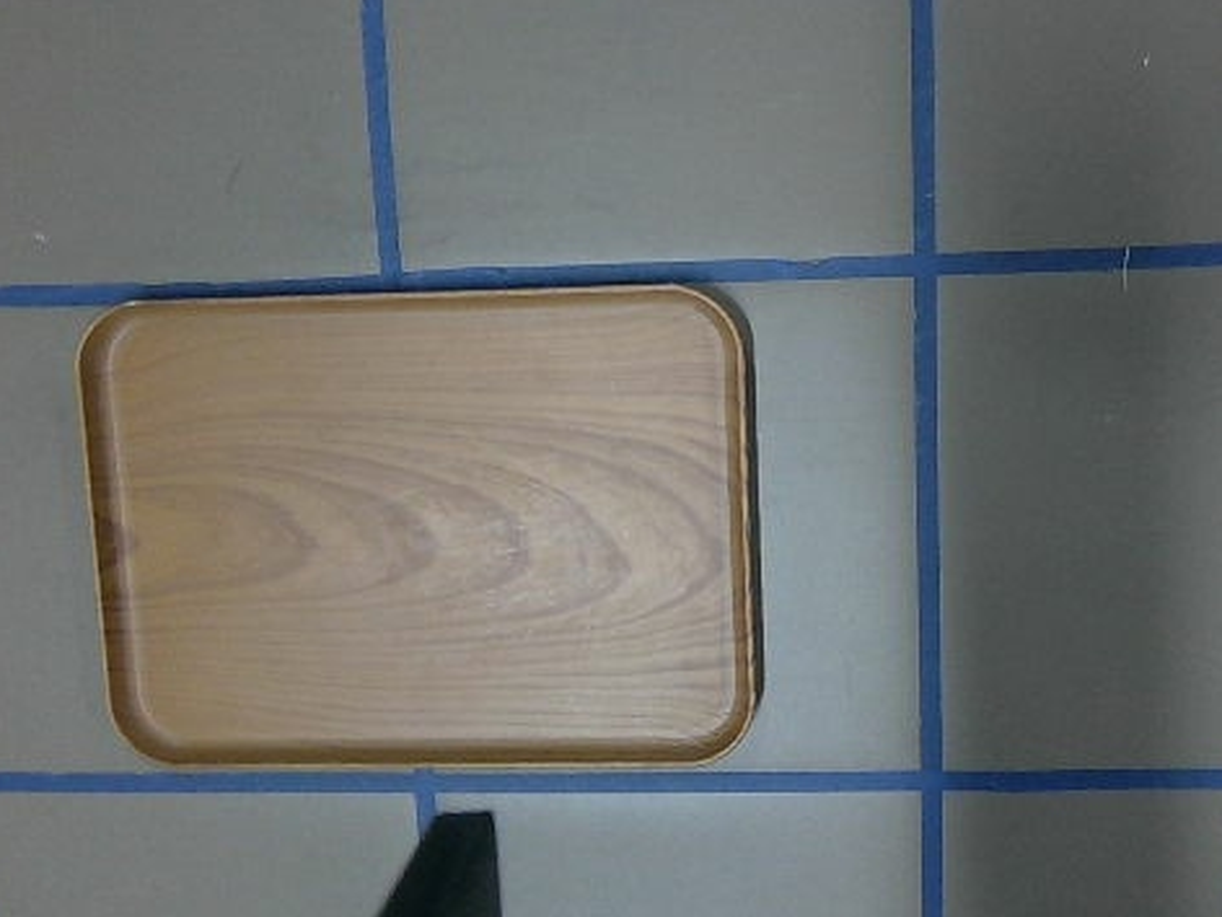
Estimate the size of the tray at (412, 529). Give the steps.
Actual size ≈ 31.1 cm
Edges: (96, 540), (751, 522)
Size in the image = √((751 - 96)² + (540 - 522)²) = 655 px
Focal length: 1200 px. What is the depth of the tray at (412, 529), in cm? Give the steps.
Distance from the camera = focal length · actual size / size in the image = 1200 · 31.1 / 655 = 57.0 cm
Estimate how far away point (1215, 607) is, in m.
0.541
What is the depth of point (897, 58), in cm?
52.1
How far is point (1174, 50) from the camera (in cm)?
51.3
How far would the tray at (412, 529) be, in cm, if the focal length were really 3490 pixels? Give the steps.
Distance from the camera = focal length · actual size / size in the image = 3490 · 31.1 / 655 = 165.7 cm
